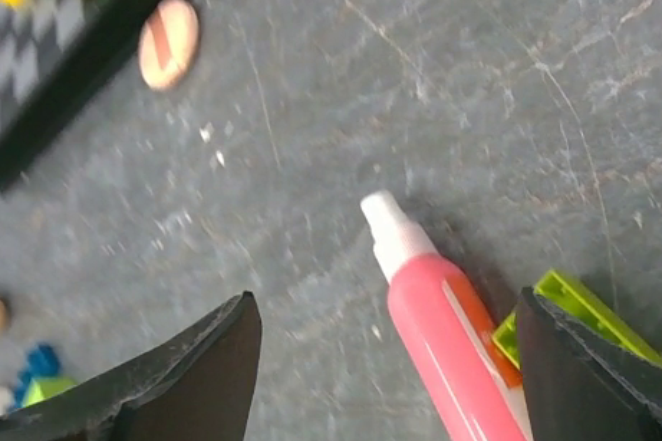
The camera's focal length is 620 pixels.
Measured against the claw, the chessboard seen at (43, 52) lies left.
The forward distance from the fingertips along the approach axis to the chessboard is 31.9 centimeters.
